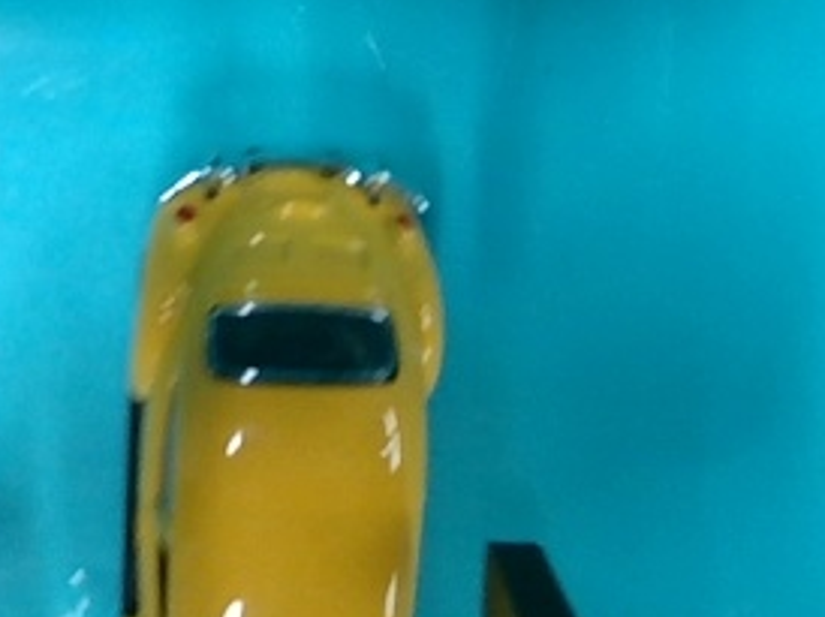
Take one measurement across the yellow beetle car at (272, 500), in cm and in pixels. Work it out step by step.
Actual size ≈ 4.1 cm
Endpoints: (129, 490), (423, 512)
Apparent size = √((423 - 129)² + (512 - 490)²) = 295 px
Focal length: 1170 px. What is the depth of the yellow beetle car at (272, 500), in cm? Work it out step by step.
Depth = focal length · actual size / apparent size = 1170 · 4.1 / 295 = 16.3 cm
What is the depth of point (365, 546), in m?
0.155
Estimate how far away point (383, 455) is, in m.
0.155
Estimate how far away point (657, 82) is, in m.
0.186
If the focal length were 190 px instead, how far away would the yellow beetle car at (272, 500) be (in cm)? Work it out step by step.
Depth = focal length · actual size / apparent size = 190 · 4.1 / 295 = 2.6 cm
